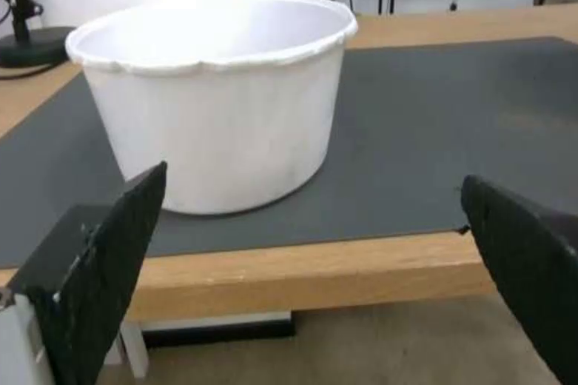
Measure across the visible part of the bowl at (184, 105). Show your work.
Physical span ≈ 17.3 cm
Opposite edges: (98, 111), (336, 97)
Apparent span = sqrt((336 - 98)^2 + (111 - 97)^2) = 238 px
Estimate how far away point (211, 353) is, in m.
1.148
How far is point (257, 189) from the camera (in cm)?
26.1
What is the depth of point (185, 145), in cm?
23.5
